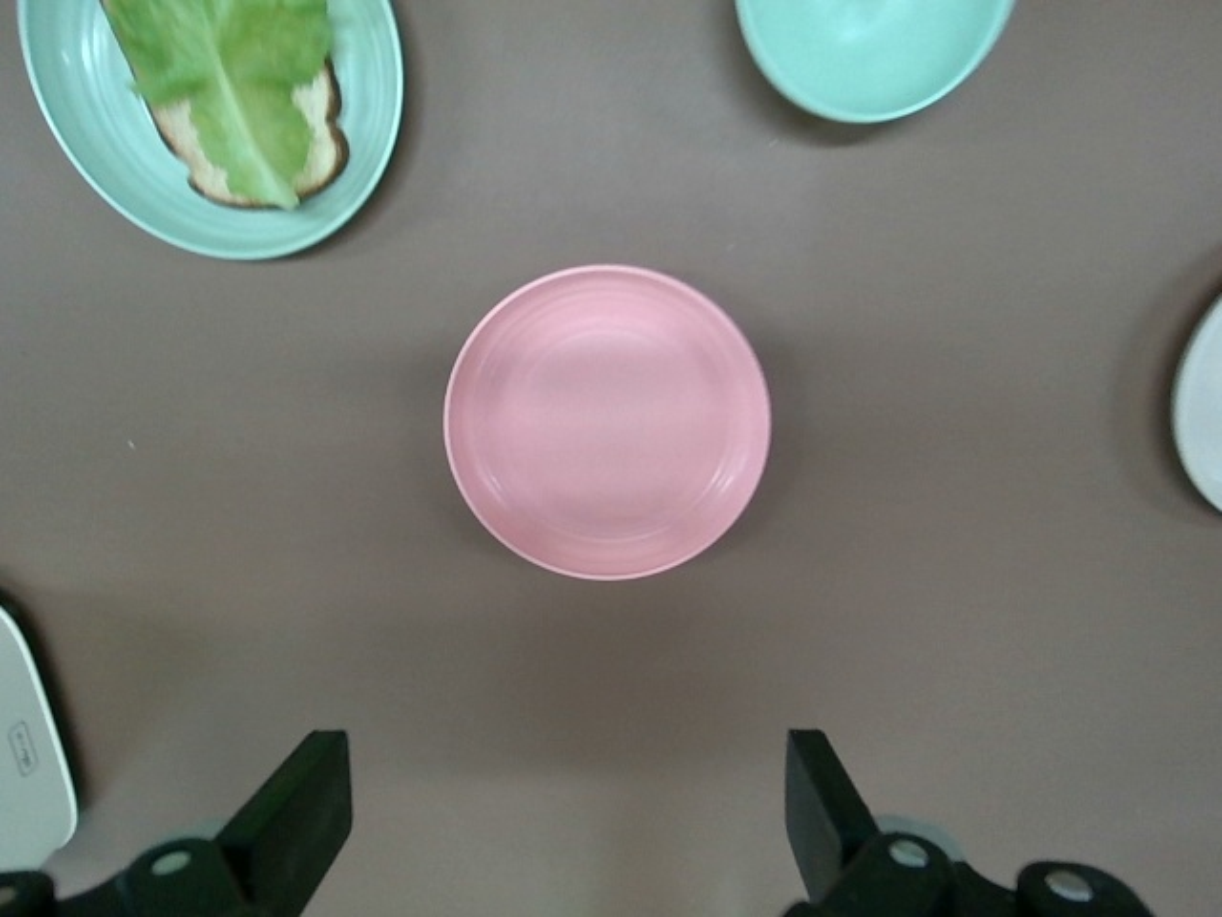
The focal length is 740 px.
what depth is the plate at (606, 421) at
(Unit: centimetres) 47.3
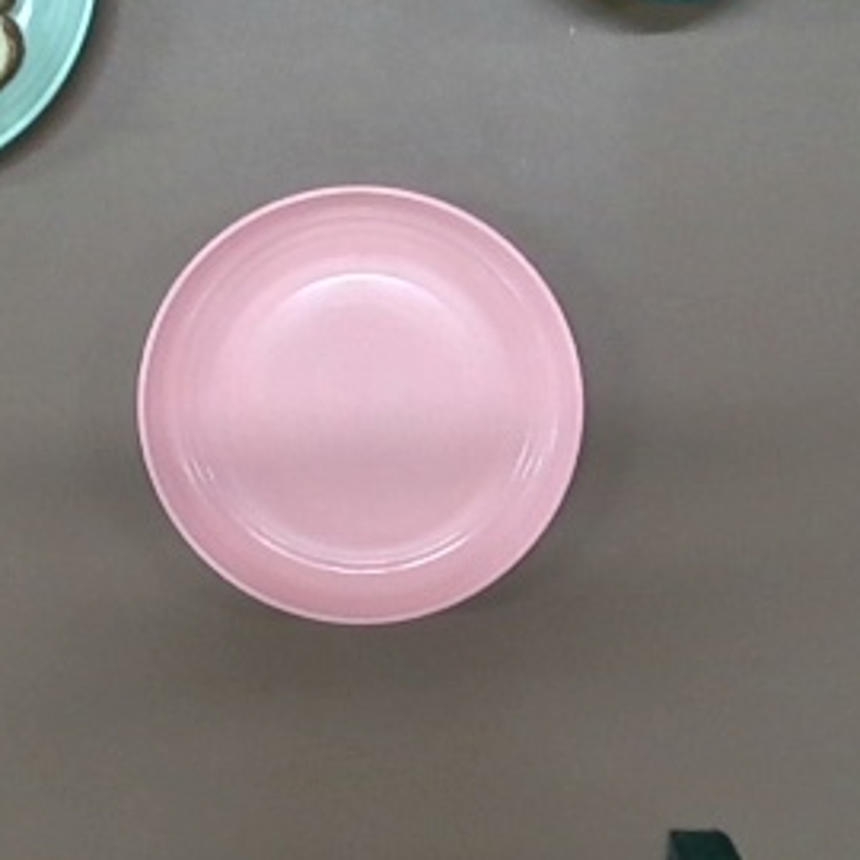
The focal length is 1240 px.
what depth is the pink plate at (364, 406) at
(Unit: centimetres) 57.3
